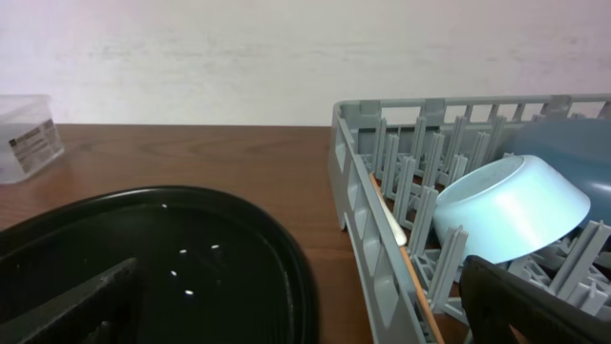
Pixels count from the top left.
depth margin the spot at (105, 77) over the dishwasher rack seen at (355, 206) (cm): 31
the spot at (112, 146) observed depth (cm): 56
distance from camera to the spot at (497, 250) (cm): 22
